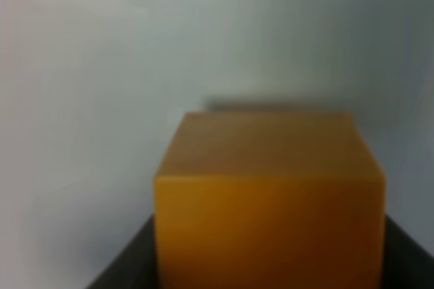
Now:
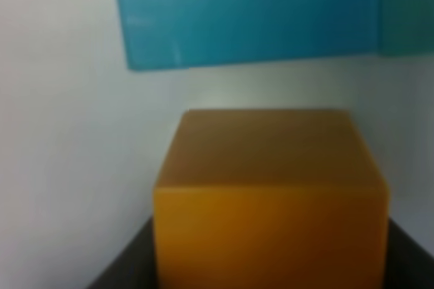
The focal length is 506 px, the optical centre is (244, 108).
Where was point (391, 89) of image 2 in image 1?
[393, 11]
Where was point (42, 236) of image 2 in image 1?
[61, 144]
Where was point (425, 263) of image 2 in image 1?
on the gripper
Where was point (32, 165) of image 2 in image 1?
[52, 76]
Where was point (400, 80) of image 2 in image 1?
[401, 2]
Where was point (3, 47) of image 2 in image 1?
out of view
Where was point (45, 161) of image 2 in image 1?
[64, 73]
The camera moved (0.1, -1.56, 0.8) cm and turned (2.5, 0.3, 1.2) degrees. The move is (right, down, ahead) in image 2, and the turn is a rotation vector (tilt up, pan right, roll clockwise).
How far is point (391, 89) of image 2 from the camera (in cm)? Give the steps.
Same point in image 1: (393, 11)
Lens distortion: small
With the camera's turn undone = (393, 11) rotated by (-2.5, -0.3, -1.2) degrees = (387, 31)
Disparity in y = 31 − 89 = -58 px
Pixels from centre = 31 − 108 = -77 px
Depth = (focal length × move down − pixels from centre × move ahead) ÷ disparity = (506 × (-1.56) − (-77) × 0.8) ÷ (-58) = (-789.36 − (-61.6)) ÷ (-58) = -727.76 ÷ (-58) = 12.5 cm
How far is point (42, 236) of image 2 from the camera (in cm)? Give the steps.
Same point in image 1: (61, 144)
Lens distortion: small
With the camera's turn undone = (61, 144) rotated by (-2.5, -0.3, -1.2) degrees = (58, 170)
Disparity in y = 170 − 236 = -66 px
Pixels from centre = 170 − 108 = 62 px
Depth = (focal length × move down − pixels from centre × move ahead) ÷ disparity = (506 × (-1.56) − 62 × 0.8) ÷ (-66) = (-789.36 − 49.6) ÷ (-66) = -838.96 ÷ (-66) = 12.7 cm
